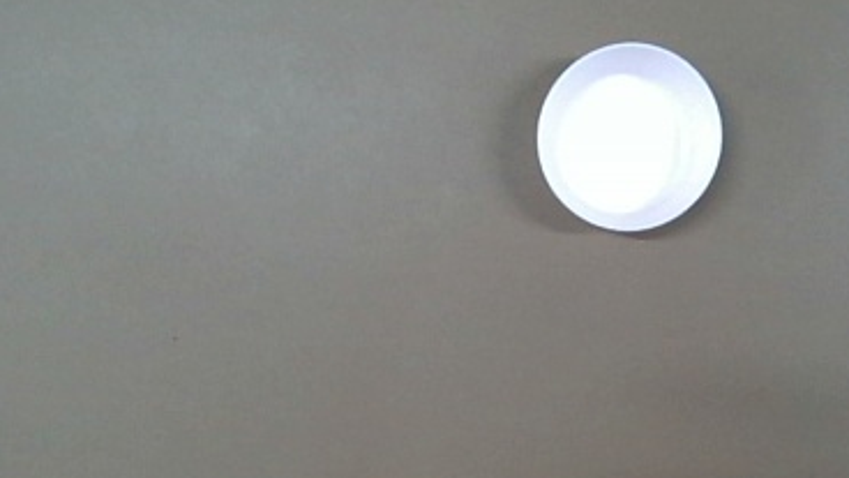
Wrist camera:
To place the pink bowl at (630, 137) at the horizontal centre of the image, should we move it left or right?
left

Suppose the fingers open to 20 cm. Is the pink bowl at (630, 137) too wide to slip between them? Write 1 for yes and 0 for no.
0

